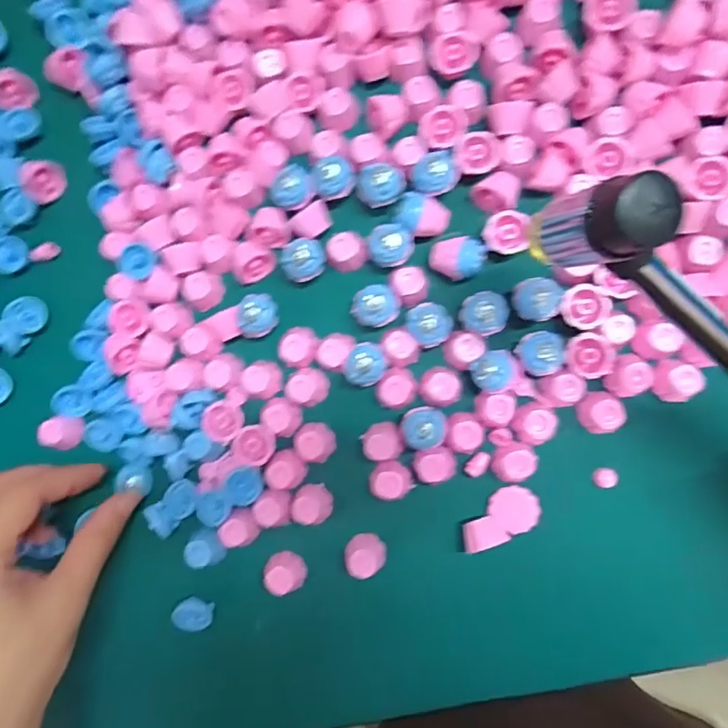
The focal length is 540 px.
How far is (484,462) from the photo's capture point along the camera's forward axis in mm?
267

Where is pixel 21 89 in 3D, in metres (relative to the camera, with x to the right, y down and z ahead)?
(-0.188, -0.151, 0.296)

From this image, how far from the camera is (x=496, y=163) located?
0.857ft

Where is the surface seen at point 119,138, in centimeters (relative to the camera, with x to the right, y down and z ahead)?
(-13.0, -12.0, 28.7)

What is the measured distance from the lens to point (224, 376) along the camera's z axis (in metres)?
0.277

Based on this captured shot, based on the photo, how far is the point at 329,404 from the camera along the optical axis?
0.282m

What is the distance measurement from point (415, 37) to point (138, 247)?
177 millimetres

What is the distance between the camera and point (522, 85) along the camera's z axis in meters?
0.261

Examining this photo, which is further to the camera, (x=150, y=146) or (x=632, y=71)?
(x=150, y=146)

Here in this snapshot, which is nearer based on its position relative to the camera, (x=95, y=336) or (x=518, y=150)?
(x=518, y=150)

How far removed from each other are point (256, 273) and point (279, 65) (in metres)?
0.105

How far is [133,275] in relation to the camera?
0.939ft

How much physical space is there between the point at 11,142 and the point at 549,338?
1.001ft

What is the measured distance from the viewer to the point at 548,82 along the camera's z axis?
0.838ft

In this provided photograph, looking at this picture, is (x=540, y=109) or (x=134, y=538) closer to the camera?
(x=540, y=109)

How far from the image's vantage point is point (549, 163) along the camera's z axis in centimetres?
25.7

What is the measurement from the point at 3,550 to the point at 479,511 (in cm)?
21.6

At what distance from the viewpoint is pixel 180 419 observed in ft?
0.907

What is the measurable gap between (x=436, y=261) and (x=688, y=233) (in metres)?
0.118

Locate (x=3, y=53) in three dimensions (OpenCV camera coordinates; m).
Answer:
(-0.204, -0.176, 0.305)

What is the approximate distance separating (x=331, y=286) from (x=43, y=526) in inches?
7.65
